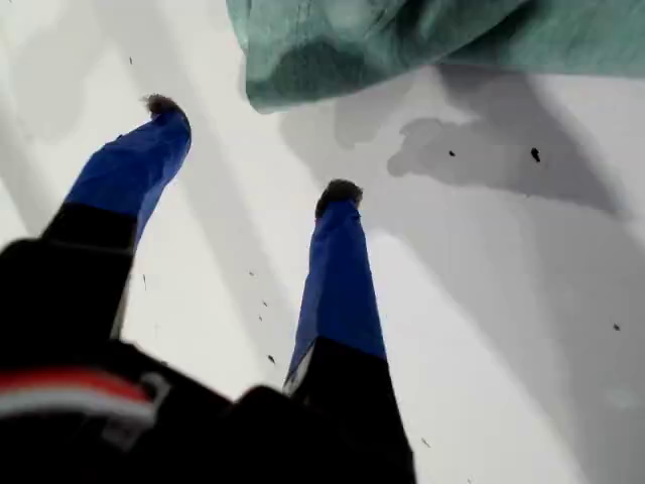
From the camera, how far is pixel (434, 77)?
16 centimetres.
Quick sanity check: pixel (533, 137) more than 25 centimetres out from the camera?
Nope.
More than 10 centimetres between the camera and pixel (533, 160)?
Yep.
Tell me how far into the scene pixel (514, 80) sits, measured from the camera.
15 centimetres.
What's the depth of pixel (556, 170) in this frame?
15 centimetres.
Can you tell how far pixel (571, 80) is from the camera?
14 centimetres.
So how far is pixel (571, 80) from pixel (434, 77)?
4 centimetres.
